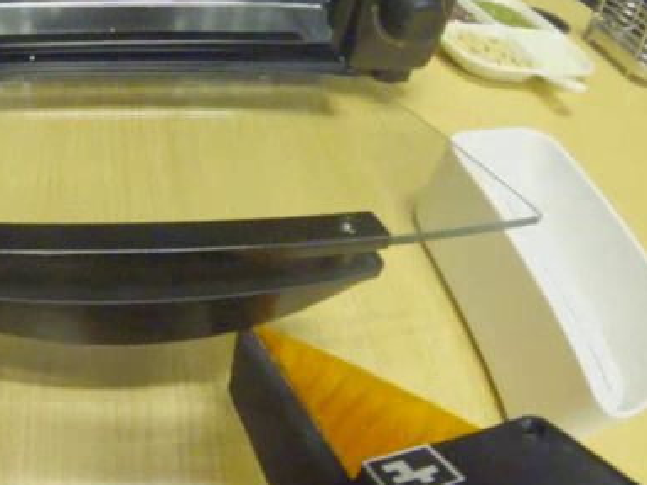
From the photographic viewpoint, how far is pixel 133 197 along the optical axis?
0.211 metres

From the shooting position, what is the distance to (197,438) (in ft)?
0.521

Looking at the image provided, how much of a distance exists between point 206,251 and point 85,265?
2.7cm

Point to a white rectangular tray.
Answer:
[588, 287]

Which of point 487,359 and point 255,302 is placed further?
point 487,359

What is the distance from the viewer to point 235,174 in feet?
0.777

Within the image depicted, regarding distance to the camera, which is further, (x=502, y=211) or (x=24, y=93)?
(x=24, y=93)

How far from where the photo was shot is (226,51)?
0.256 m

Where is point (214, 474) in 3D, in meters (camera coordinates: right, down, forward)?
(-0.025, 0.084, 0.154)

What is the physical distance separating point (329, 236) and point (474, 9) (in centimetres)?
38.1

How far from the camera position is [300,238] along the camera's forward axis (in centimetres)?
12.8

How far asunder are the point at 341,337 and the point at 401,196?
0.302 ft

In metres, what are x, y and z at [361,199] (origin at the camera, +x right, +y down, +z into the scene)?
(0.018, -0.021, 0.250)

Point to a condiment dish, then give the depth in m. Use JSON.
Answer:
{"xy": [516, 36], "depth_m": 0.404}

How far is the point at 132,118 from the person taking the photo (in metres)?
0.240

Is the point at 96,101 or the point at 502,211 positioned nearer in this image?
the point at 502,211

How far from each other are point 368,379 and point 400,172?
0.158 metres

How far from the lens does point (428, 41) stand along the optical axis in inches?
10.94

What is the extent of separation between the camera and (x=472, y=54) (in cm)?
35.6
